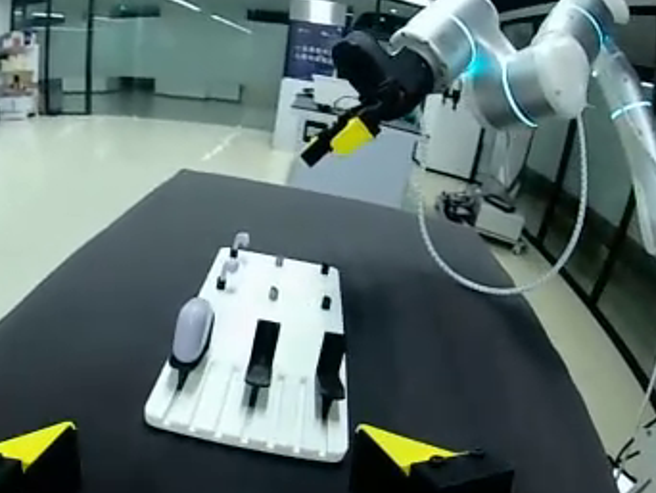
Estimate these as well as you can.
- the point at (382, 0) distance to camera: 4.2 metres
- shallower of the point at (162, 29) and the point at (545, 307): The point at (545, 307)
- the point at (160, 31) depth estimate: 4.2 metres
- the point at (566, 369) observed depth: 0.5 metres
- the point at (213, 70) camera depth: 4.4 metres
